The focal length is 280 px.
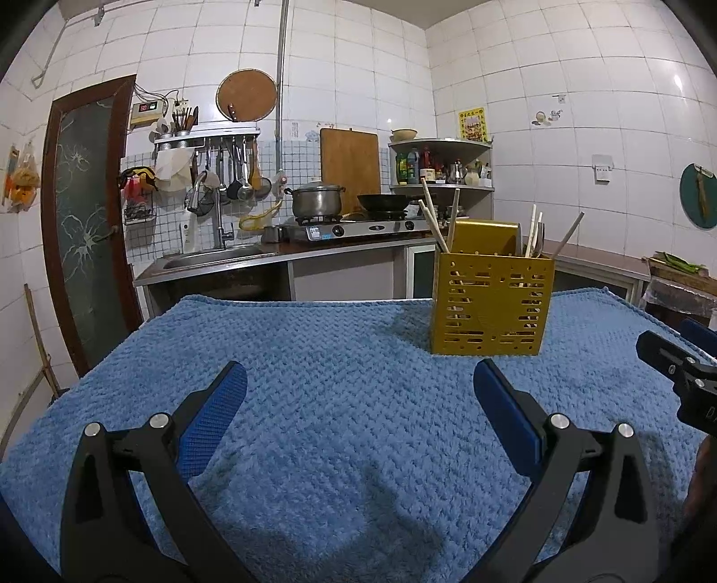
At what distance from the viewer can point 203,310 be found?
1.537 ft

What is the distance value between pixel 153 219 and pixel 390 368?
147.7 cm

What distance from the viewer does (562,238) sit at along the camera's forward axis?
1354 mm

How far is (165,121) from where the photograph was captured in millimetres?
952

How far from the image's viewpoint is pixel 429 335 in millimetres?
383

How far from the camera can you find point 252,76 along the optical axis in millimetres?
1187

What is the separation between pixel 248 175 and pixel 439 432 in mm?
1477

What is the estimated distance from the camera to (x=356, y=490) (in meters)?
0.155

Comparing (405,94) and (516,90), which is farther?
(405,94)

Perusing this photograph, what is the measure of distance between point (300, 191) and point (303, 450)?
1.204 m

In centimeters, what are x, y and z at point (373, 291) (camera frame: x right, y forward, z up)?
(7.2, 136.8, -2.7)

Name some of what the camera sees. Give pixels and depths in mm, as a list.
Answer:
- blue towel [336,404]: 250 mm
- gold perforated utensil holder [491,305]: 302 mm
- pot [316,202]: 1236 mm

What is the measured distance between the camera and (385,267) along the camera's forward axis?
1.377 m

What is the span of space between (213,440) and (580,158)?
6.210 feet

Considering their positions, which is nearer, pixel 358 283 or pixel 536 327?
pixel 536 327

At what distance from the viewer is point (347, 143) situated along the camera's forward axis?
63.93 inches

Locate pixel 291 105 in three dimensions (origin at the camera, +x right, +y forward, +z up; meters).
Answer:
(-0.406, 1.388, 1.098)

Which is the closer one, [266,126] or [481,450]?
[481,450]
